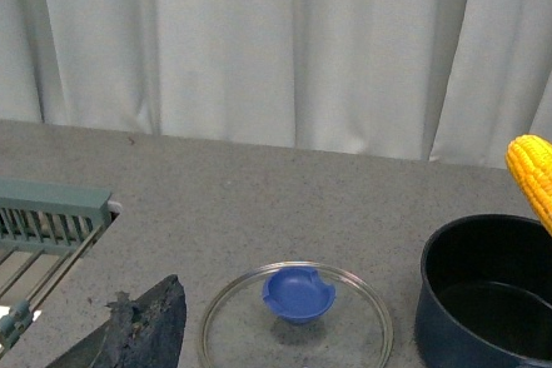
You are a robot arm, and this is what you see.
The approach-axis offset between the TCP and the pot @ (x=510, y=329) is 10 in.
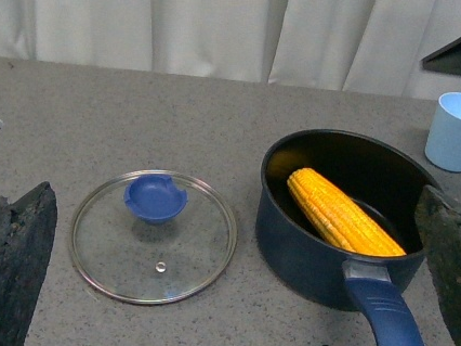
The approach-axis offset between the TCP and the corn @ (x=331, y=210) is 9 in.
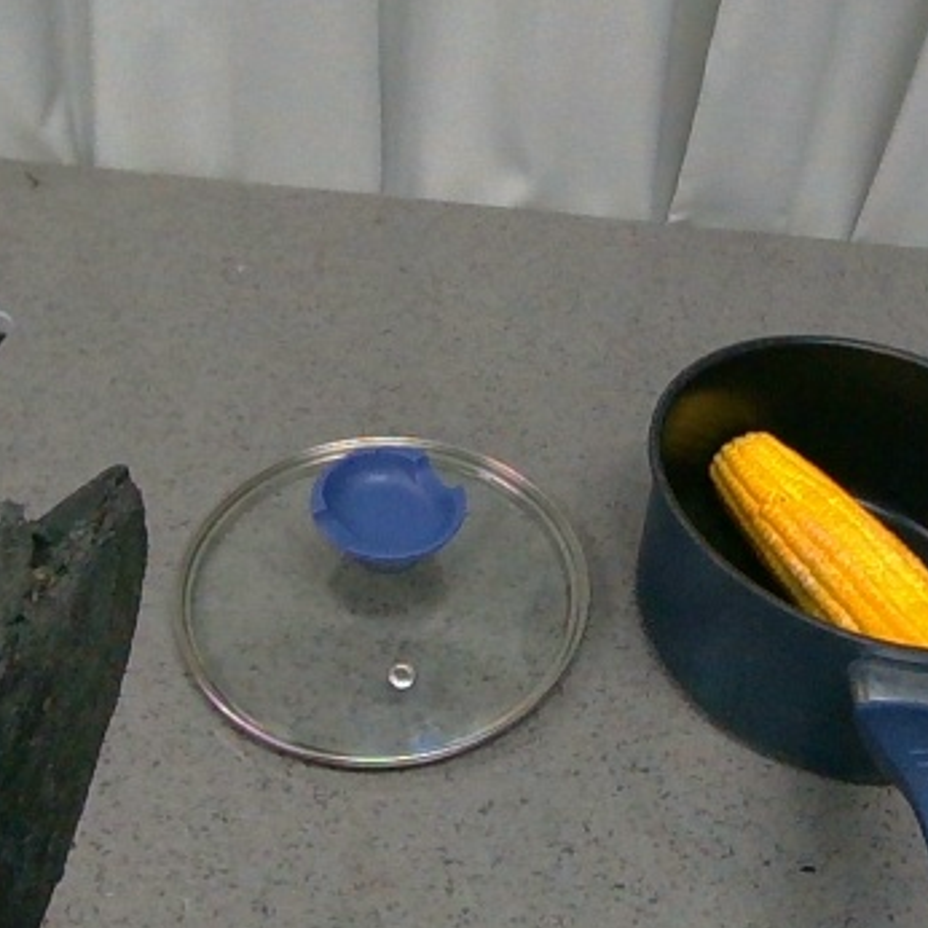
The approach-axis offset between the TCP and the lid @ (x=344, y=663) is 8 in.
